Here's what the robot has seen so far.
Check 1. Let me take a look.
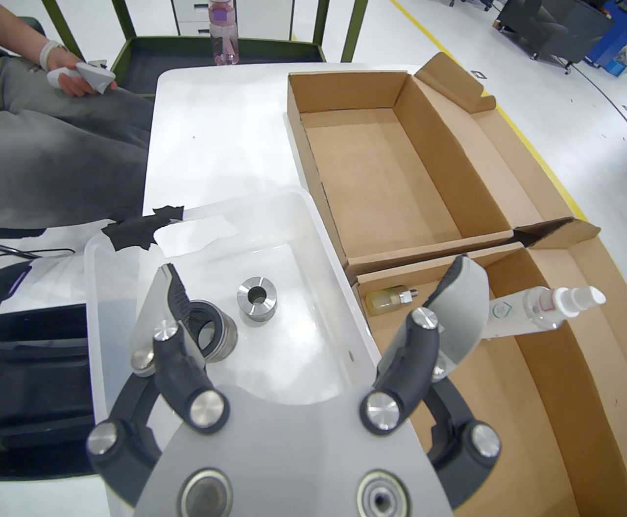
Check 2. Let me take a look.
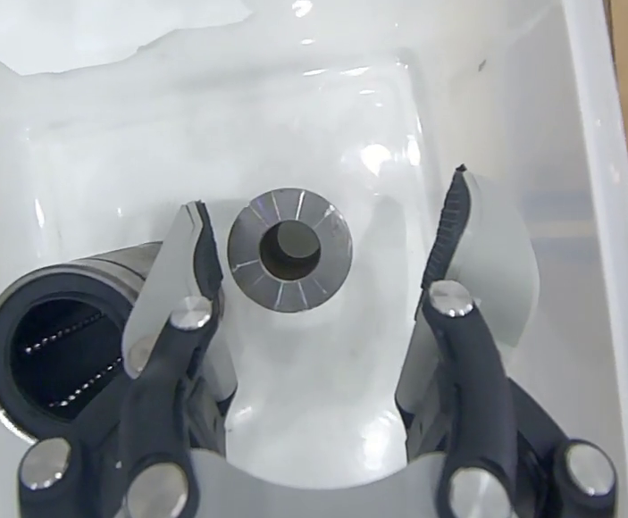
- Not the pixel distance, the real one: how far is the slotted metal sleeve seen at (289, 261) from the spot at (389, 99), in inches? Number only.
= 3
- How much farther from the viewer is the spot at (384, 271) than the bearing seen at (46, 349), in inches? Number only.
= 2
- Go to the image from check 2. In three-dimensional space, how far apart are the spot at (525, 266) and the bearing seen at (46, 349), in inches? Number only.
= 5
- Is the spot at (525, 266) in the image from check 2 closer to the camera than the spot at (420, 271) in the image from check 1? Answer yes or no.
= Yes.
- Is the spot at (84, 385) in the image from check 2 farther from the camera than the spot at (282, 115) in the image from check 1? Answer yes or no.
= No.
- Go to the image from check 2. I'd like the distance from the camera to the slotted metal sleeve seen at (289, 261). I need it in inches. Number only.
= 5
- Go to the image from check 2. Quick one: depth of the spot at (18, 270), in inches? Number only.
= 7
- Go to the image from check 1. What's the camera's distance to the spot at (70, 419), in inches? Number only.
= 17
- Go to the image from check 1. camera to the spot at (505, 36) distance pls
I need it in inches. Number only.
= 94
